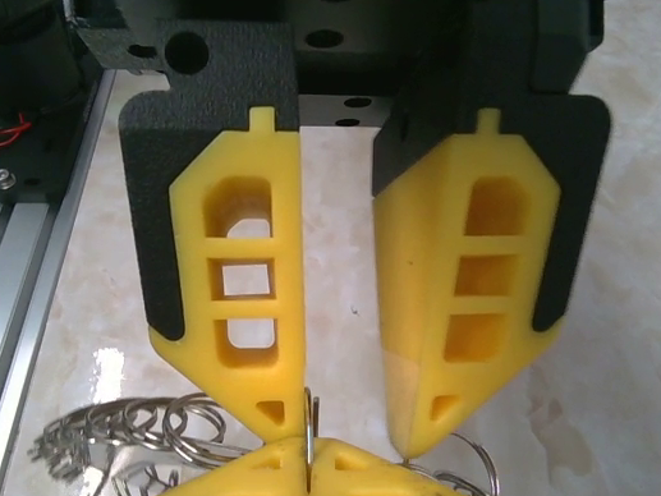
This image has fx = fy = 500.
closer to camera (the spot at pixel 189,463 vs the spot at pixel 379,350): The spot at pixel 189,463
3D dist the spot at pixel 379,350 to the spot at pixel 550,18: 0.224m
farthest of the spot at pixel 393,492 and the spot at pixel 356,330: The spot at pixel 356,330
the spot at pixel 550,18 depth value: 0.077m
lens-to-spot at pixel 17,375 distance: 0.255m
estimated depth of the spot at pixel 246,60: 0.076m
